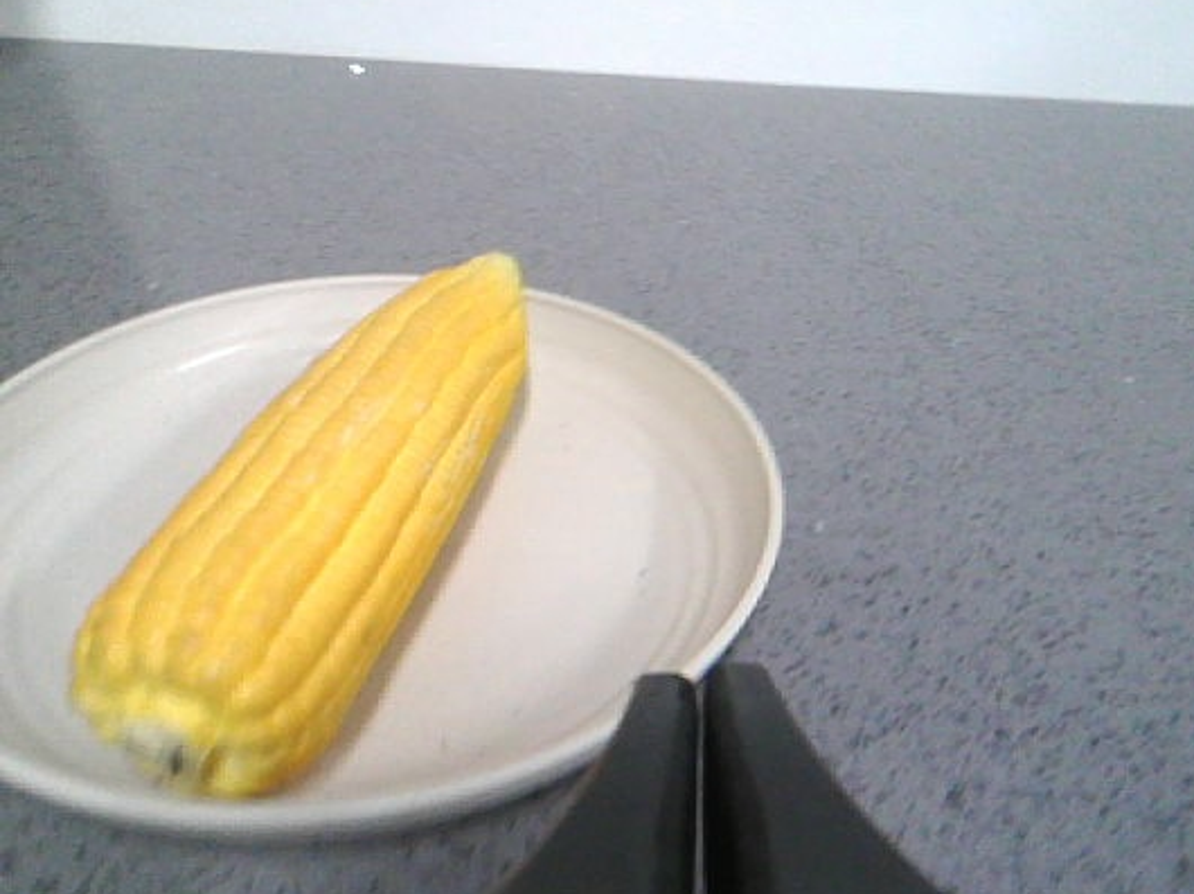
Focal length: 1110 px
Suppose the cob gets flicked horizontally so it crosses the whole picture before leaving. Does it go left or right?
Right.
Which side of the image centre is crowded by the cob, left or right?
Left.
